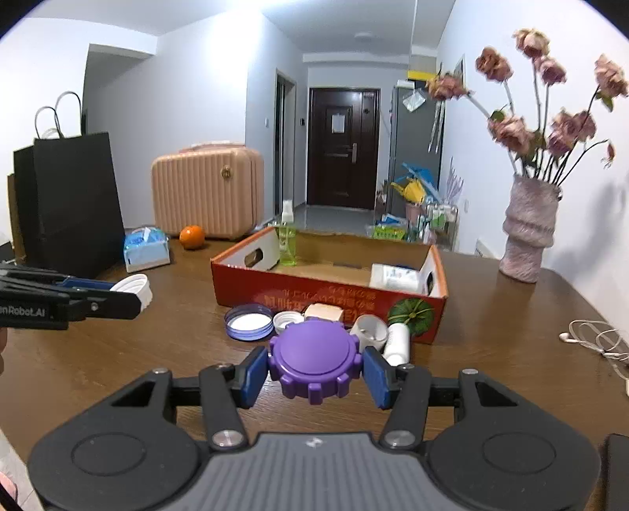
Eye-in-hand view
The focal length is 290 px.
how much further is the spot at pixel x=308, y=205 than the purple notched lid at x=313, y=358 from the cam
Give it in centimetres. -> 473.5
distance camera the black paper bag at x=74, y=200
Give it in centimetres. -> 42.7
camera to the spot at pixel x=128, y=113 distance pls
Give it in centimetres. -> 264.3
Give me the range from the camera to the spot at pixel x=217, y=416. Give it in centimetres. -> 6.5
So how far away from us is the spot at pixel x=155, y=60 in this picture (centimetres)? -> 230.8
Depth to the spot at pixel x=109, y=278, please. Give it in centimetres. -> 50.1
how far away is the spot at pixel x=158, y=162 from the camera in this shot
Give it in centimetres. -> 64.5
